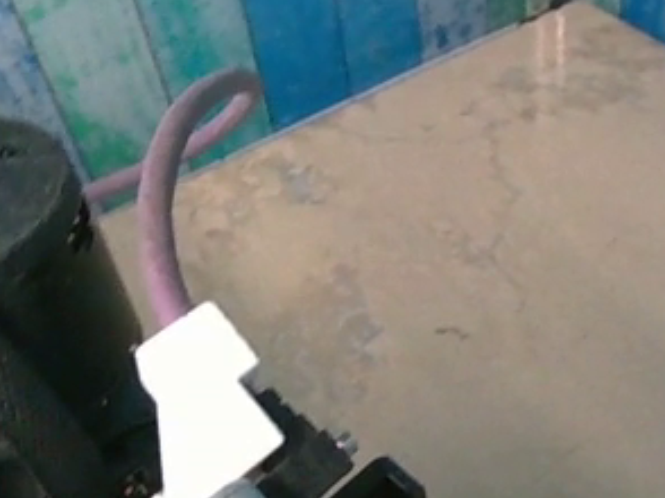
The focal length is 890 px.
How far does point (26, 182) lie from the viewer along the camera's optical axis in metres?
0.195

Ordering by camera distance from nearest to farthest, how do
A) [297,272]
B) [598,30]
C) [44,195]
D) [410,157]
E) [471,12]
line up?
[44,195] < [297,272] < [410,157] < [598,30] < [471,12]

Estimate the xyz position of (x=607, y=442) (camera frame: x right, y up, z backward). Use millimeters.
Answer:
(157, -110, -488)

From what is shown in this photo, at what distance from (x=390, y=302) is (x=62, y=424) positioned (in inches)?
15.78

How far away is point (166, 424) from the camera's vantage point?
0.504 feet

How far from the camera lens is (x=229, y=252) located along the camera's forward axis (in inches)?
25.74

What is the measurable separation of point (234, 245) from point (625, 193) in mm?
287

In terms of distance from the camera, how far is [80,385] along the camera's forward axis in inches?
8.26

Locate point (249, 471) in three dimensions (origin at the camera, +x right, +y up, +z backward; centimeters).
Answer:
(-1.3, -3.7, -14.8)

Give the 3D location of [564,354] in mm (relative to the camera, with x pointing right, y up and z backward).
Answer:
(144, -65, -538)

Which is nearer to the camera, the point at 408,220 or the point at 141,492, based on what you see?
the point at 141,492

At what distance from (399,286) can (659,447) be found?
204 mm

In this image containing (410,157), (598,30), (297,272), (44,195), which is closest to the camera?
(44,195)

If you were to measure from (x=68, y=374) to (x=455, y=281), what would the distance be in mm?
414

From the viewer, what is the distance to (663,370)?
516mm

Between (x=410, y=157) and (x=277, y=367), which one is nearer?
(x=277, y=367)

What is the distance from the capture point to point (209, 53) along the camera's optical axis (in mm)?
742

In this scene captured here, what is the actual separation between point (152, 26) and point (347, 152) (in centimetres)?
17.5

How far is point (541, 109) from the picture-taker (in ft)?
2.347

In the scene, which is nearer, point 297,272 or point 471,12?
point 297,272

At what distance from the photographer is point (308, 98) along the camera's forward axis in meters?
0.820

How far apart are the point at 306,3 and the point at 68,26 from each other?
19.5cm

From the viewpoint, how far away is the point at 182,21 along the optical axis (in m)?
0.714
